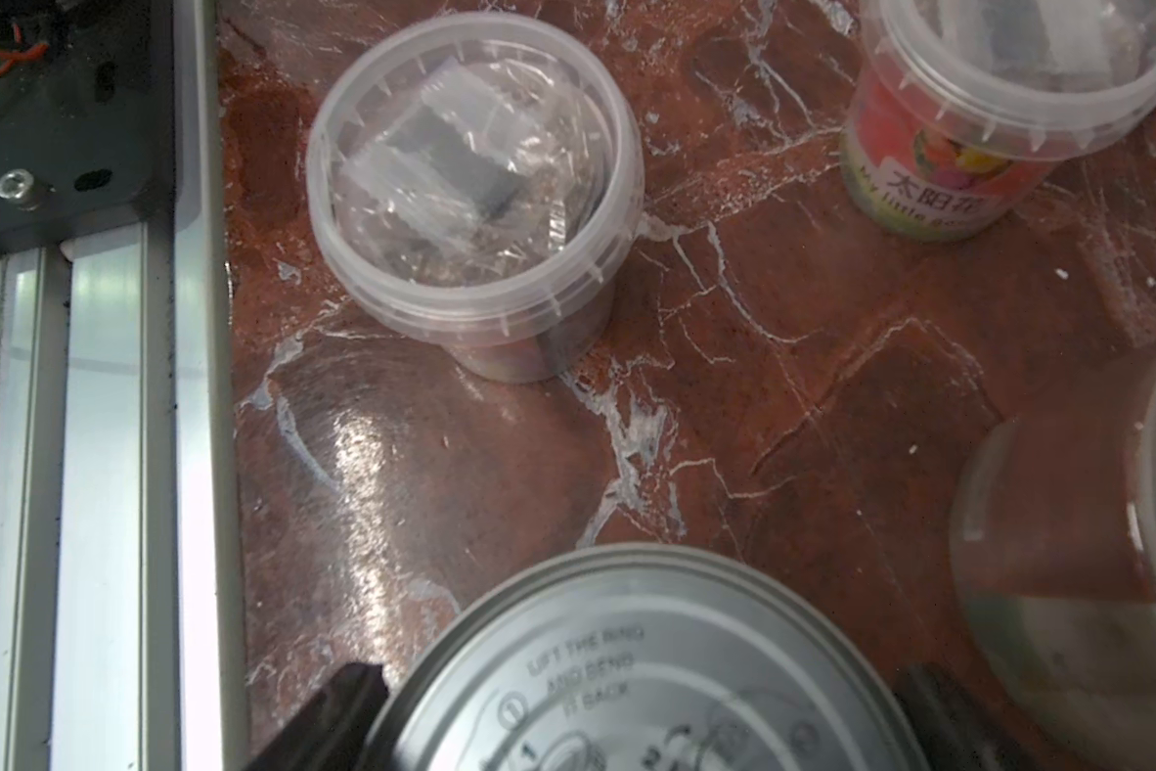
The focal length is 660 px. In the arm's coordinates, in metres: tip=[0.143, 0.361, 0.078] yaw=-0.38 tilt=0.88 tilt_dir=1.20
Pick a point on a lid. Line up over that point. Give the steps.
Lid: at (642, 731)
Spot straight below the gripper: (641, 690)
Error right in the image ≈ 0.000 m
Error up in the image ≈ -0.003 m
Image right, in the arm's axes = (cos(yaw), sin(yaw)) = (cos(-0.38), sin(-0.38)) = (0.929, -0.371)
Image up, in the arm's axes = (-sin(yaw), cos(yaw)) = (0.371, 0.929)
Move = error right · image right + error up · image up = 0.000 · (0.929, -0.371) + (-0.003) · (0.371, 0.929) = (-0.001, -0.003) m
Goal = tip + move = (0.143, 0.361) + (-0.001, -0.003) = (0.142, 0.358) m
Length of the move = √((-0.001)² + (-0.003)²) = 0.003 m
Lined up before the move (within 0.02 m)? 0.003 < 0.02, so yes
